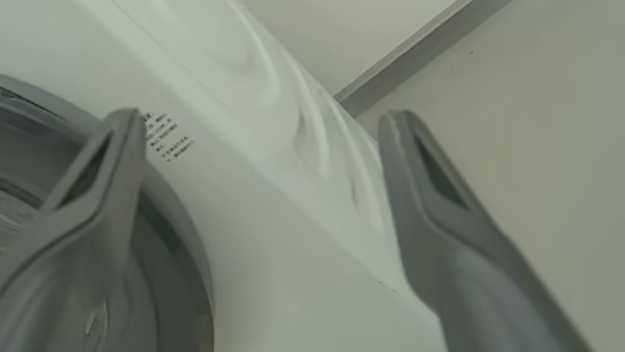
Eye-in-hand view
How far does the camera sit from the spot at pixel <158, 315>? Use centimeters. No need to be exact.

around 53 centimeters

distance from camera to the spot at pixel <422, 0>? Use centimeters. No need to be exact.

around 109 centimeters

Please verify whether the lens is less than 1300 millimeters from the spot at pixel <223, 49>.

yes

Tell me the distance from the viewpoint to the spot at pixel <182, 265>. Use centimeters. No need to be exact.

around 49 centimeters

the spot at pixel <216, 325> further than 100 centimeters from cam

no

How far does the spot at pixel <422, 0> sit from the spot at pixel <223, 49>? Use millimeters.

around 595 millimeters

